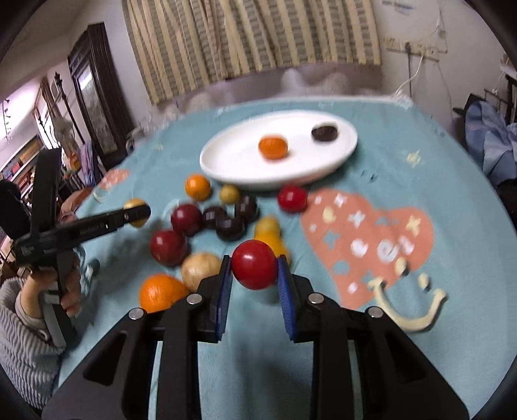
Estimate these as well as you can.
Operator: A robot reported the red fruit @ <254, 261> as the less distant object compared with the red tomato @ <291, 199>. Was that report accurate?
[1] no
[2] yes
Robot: 2
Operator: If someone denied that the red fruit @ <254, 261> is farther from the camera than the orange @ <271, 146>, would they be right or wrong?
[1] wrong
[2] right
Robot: 2
